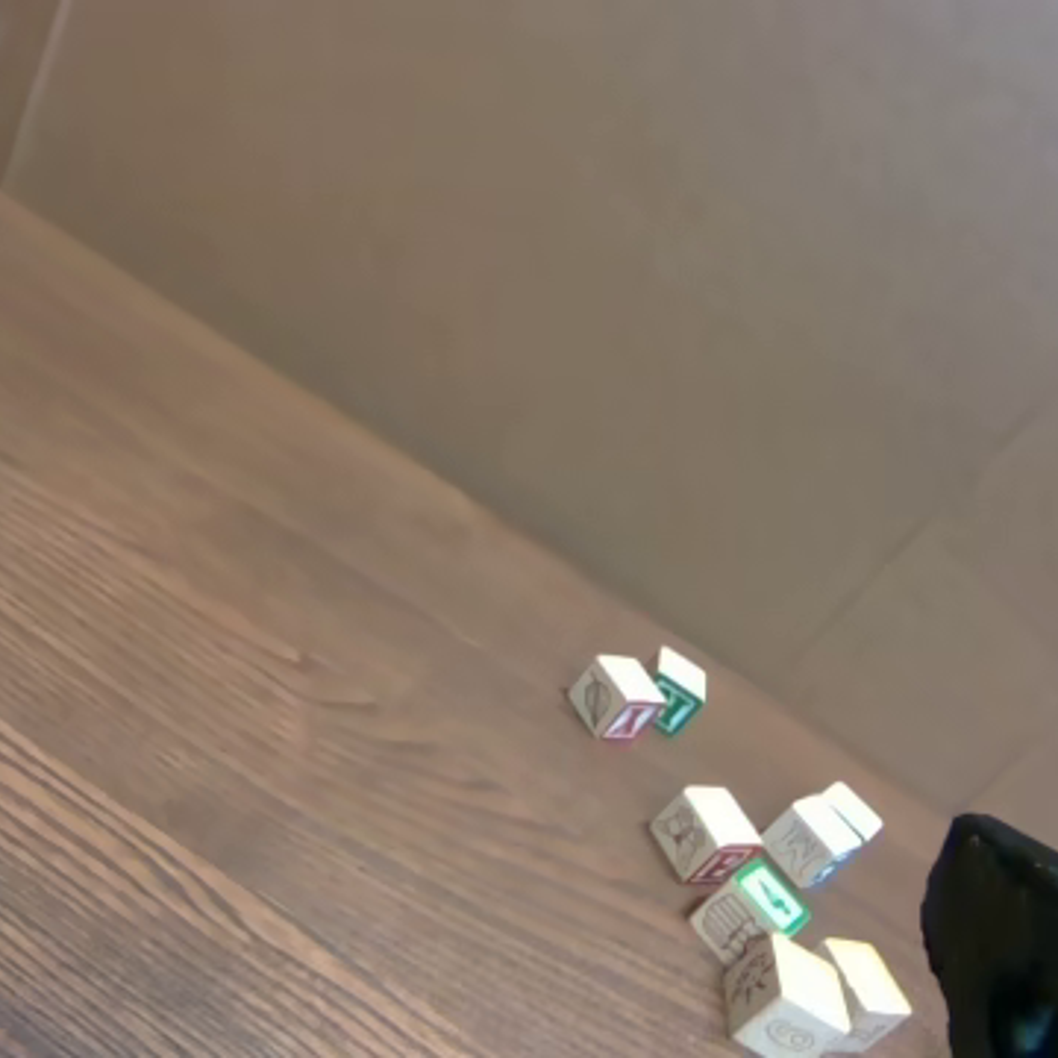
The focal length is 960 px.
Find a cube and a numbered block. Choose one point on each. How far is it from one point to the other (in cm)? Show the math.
Cube: pixel (703, 833), depth ~ 41.2 cm
Numbered block: pixel (771, 1003), depth ~ 34.7 cm
Gap in the image plane ~ 4.3 cm
Depth gap = 41.2 - 34.7 = 6.5 cm
Straight-line distance = sqrt(gap in the image plane**2 + depth gap**2) = sqrt(4.3**2 + 6.5**2) = 7.8 cm
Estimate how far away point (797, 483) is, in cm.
58.7
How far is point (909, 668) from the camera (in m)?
0.602
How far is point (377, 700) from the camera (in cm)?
41.2
